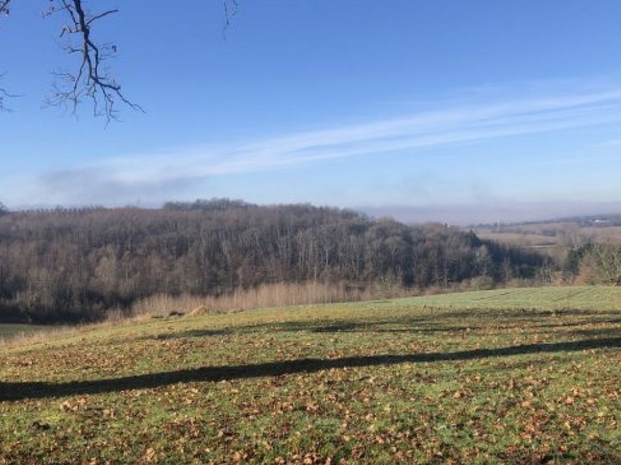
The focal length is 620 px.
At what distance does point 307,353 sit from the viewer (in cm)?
1383

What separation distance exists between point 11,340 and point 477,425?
2920cm

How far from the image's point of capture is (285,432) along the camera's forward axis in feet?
23.6

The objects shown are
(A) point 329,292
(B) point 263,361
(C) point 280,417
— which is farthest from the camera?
(A) point 329,292

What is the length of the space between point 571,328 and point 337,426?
12.1m

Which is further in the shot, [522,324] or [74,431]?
[522,324]

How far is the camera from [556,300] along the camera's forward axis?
3384 cm

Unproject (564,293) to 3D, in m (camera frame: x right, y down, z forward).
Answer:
(15.48, 3.71, 38.74)

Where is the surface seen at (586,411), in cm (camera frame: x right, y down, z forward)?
(345, 225, 798)

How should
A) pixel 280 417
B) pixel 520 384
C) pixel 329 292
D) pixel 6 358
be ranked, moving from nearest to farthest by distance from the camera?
pixel 280 417 < pixel 520 384 < pixel 6 358 < pixel 329 292

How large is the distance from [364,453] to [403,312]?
1967 cm

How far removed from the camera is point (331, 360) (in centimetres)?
1284

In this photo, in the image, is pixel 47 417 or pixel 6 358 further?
pixel 6 358

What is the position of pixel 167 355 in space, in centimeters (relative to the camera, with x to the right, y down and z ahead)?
(-336, 289, 1429)

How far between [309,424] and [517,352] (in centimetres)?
681

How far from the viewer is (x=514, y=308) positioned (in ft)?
88.3

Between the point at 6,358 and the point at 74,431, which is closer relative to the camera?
the point at 74,431

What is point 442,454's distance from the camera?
632 centimetres

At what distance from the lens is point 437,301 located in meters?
37.8

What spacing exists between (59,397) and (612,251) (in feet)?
207

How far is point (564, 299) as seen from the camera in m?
34.2

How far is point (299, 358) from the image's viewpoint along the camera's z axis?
13254mm

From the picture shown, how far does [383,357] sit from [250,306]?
38.6 meters
